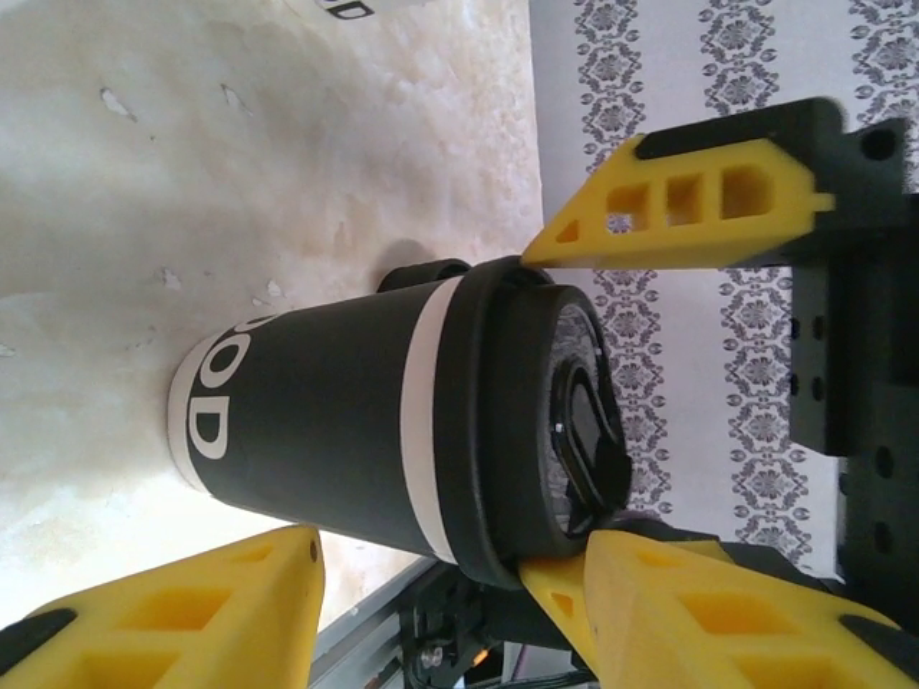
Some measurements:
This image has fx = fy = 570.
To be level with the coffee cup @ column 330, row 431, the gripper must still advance 4 cm.
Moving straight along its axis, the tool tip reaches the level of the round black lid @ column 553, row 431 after 4 cm.
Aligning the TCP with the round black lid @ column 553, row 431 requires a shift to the right.
